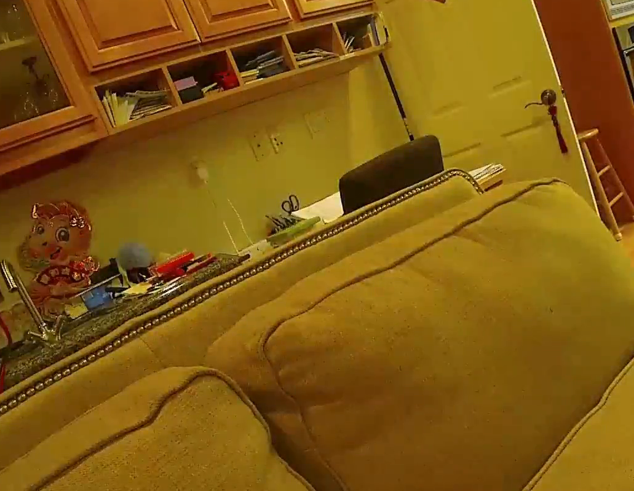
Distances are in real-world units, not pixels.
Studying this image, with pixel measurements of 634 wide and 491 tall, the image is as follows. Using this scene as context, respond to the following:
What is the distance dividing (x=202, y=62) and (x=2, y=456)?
183.6cm

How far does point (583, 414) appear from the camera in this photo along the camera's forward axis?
0.63m

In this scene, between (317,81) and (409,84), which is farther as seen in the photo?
(409,84)

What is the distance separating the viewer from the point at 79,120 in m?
1.82

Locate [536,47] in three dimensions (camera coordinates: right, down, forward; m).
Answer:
(0.943, -0.867, 2.632)

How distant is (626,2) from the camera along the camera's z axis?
11.273ft

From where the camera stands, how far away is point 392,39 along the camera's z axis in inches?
117.44

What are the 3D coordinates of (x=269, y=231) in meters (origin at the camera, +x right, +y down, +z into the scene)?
(-0.192, -0.068, 2.487)

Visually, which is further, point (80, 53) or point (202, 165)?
point (202, 165)

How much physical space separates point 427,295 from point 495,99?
7.729ft

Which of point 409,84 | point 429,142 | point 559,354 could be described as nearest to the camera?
point 559,354

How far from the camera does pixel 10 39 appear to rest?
1.77 m

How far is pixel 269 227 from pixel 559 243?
5.860 feet

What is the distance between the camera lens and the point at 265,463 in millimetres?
507

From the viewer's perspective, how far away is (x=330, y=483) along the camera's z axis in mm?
549

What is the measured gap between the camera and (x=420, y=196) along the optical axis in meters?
1.01

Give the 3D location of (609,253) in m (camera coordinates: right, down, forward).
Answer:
(0.406, 0.004, 0.816)

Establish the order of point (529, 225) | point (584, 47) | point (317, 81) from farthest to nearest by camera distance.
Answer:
point (584, 47)
point (317, 81)
point (529, 225)

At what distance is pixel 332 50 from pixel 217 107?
579mm

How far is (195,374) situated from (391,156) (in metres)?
1.27

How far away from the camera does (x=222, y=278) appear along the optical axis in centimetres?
81.2

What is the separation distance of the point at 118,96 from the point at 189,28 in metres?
0.35

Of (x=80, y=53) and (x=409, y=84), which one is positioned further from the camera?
(x=409, y=84)
